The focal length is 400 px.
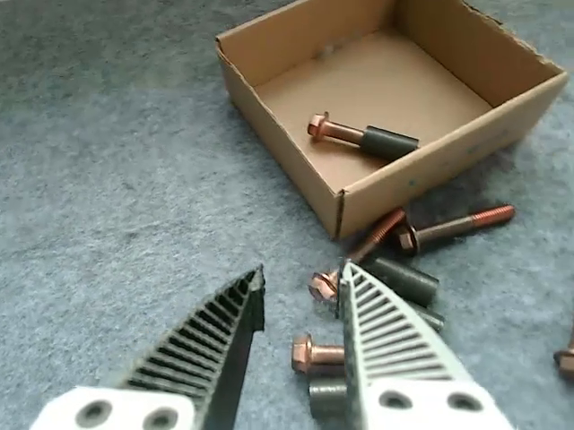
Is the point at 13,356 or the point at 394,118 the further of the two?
the point at 394,118

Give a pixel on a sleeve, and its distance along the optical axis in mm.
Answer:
[389,142], 255 mm

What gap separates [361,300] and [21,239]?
24.3 centimetres

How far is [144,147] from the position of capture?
0.956 feet

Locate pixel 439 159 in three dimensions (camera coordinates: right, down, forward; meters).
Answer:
(0.083, -0.030, 0.220)

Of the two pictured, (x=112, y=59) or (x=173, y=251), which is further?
(x=112, y=59)

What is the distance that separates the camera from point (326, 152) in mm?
274

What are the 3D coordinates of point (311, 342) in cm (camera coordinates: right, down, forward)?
(1.3, 6.4, 20.4)

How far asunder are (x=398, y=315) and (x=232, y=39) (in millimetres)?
234

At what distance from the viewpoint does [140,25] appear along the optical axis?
1.207ft

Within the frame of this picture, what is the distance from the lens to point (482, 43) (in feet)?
0.883

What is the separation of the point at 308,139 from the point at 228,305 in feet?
0.619

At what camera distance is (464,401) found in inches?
3.05

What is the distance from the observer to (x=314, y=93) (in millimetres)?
303

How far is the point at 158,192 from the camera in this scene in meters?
0.270

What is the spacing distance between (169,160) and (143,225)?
0.052 metres

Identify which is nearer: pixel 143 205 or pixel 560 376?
pixel 560 376

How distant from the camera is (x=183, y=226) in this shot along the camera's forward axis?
255mm

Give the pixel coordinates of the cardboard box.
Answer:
(269, 111)
